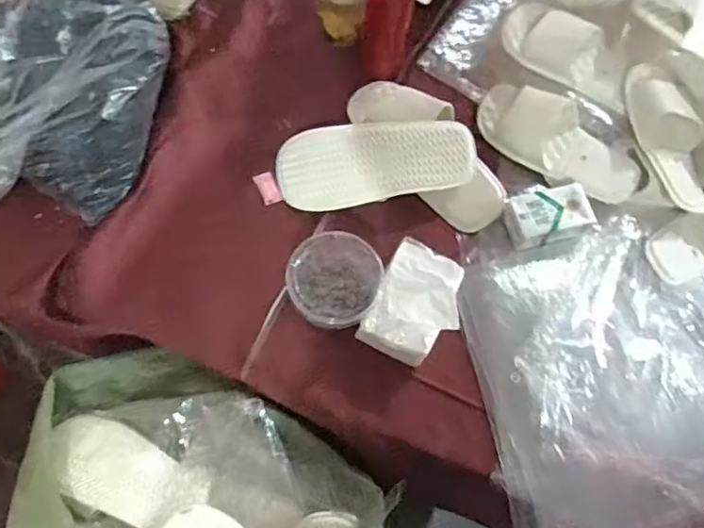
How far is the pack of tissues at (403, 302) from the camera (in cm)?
70.4
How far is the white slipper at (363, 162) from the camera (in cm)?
77.7
